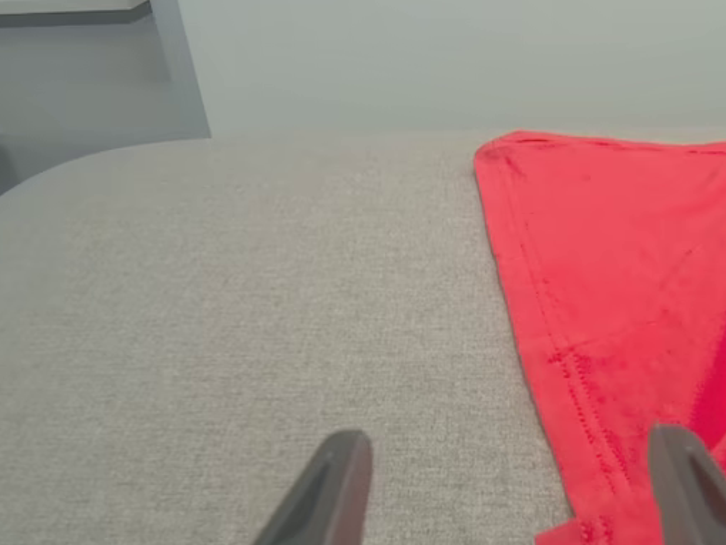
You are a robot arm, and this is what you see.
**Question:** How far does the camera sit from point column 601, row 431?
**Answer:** Approx. 20.5 cm

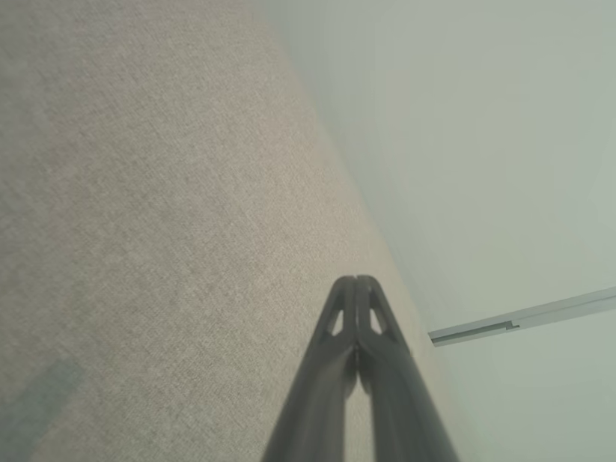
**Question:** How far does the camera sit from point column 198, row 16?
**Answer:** Approx. 27.5 cm

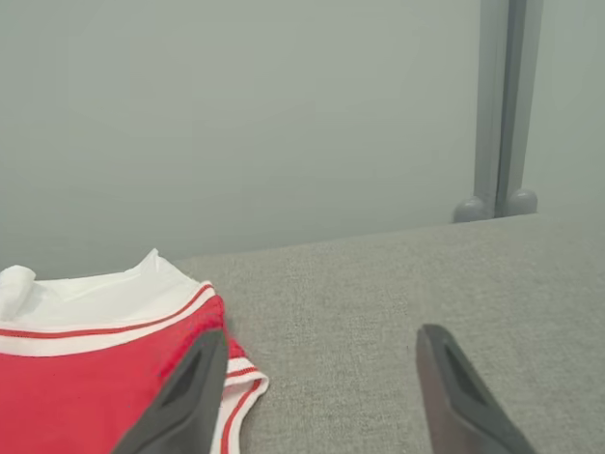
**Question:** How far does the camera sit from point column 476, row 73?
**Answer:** Approx. 52.8 cm

